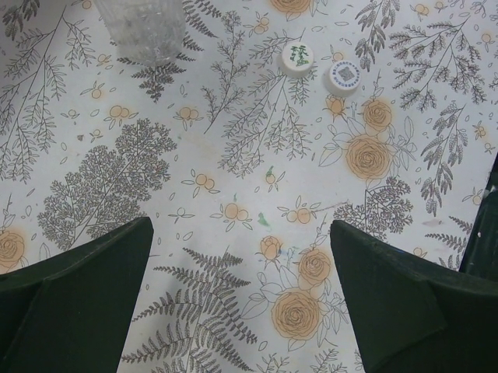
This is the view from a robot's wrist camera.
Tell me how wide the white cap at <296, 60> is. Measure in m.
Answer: 0.030 m
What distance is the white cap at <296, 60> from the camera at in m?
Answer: 0.266 m
